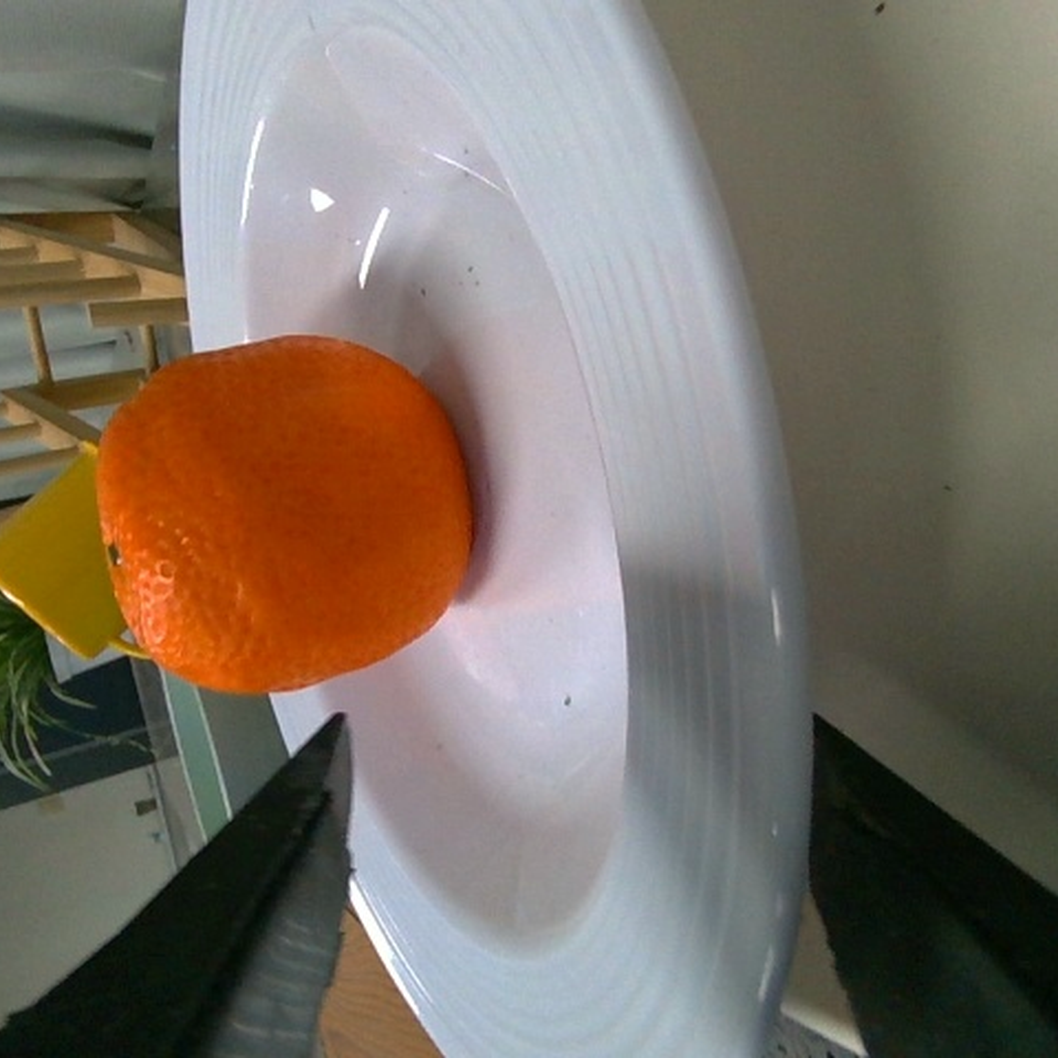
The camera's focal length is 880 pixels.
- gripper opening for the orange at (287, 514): 6.5 centimeters.
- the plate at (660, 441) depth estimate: 7.6 centimeters.
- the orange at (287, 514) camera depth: 14.1 centimeters.
